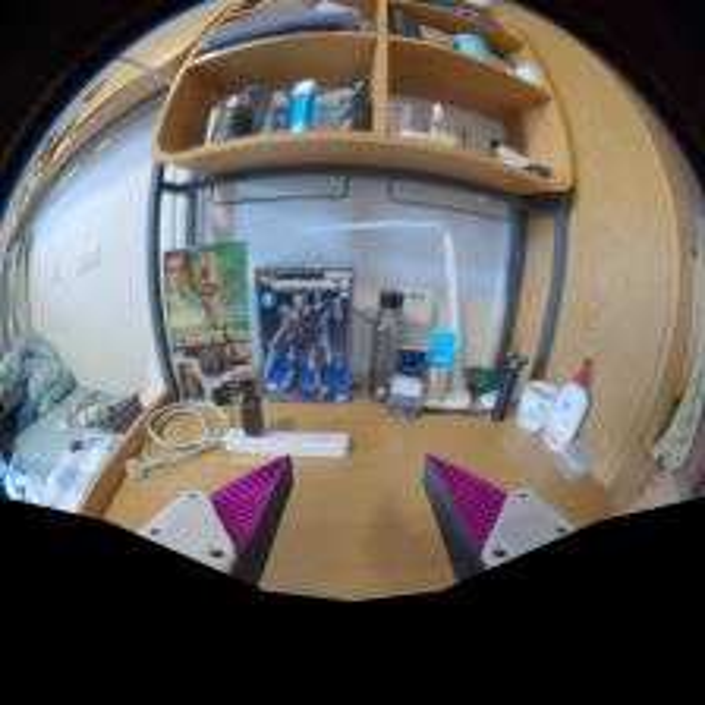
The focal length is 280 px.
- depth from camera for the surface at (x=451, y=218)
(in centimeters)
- 63.0 cm
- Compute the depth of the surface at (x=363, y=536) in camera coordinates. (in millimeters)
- 313 mm
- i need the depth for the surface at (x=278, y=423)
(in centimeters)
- 54.9 cm
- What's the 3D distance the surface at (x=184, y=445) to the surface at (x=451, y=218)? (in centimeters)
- 81.1 cm
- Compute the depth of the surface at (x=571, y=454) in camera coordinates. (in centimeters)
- 37.1 cm
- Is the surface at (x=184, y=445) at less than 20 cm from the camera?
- nope
